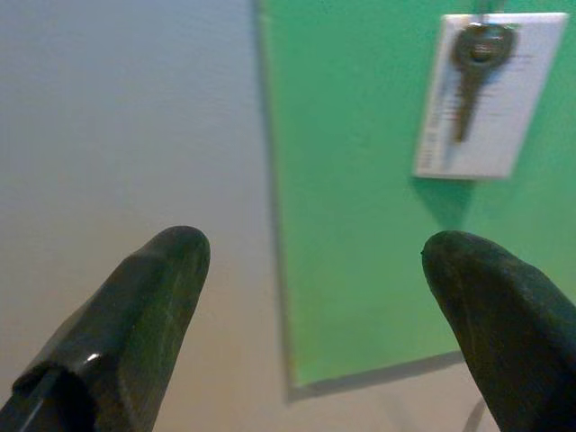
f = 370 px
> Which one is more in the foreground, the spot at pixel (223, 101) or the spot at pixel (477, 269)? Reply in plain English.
Between the spot at pixel (223, 101) and the spot at pixel (477, 269), the one that comes first in depth is the spot at pixel (477, 269).
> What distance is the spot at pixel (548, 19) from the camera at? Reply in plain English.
By my estimate, the spot at pixel (548, 19) is 0.156 metres from the camera.
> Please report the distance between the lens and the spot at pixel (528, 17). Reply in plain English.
Measured from the camera, the spot at pixel (528, 17) is 0.156 metres away.
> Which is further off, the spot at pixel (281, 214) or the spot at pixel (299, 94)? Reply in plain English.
Between the spot at pixel (281, 214) and the spot at pixel (299, 94), the one lying at greater depth is the spot at pixel (281, 214).
